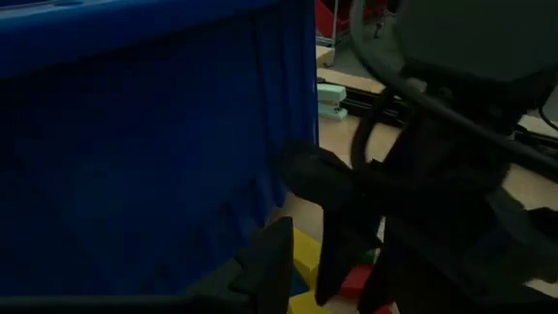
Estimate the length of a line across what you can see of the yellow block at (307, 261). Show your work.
Physical span ≈ 4.5 cm
Edge pixels: (307, 235), (307, 283)
Apparent span = 283 - 235 = 48 px
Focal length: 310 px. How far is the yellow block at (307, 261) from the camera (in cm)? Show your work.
Distance from the camera = focal length · physical span / apparent span = 310 · 4.5 / 48 = 29.1 cm
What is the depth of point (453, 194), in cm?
15.9
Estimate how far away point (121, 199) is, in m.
0.149
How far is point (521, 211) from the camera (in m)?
0.152
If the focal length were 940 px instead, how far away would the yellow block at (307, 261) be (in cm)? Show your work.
Distance from the camera = focal length · physical span / apparent span = 940 · 4.5 / 48 = 88.1 cm
